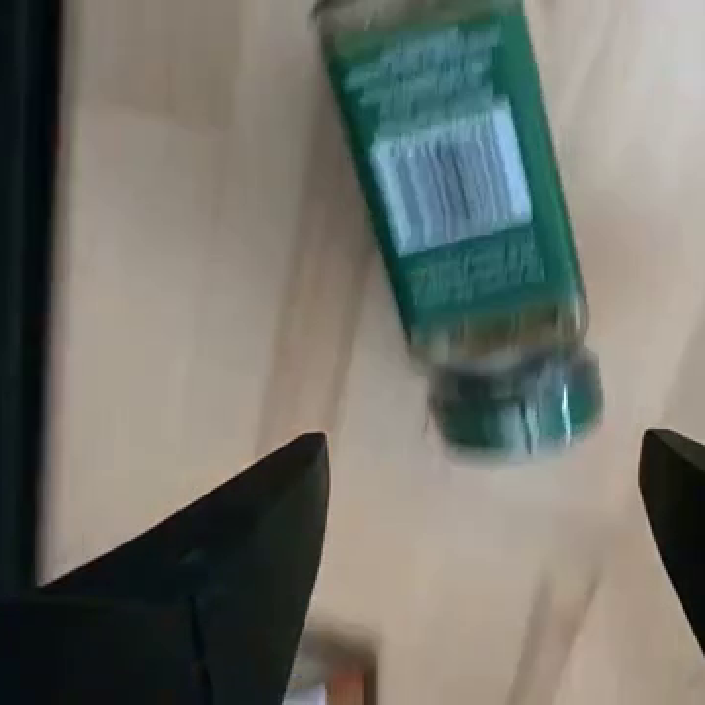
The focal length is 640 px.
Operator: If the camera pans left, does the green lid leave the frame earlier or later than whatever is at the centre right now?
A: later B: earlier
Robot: B: earlier
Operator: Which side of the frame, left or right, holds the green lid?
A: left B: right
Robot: B: right
